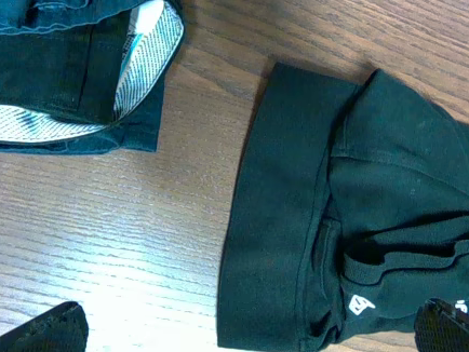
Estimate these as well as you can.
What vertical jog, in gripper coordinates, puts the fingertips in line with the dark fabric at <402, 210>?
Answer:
6.0 cm down.
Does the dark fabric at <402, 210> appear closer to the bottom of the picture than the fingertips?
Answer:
No.
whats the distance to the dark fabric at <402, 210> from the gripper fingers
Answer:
Approximately 21.7 cm.
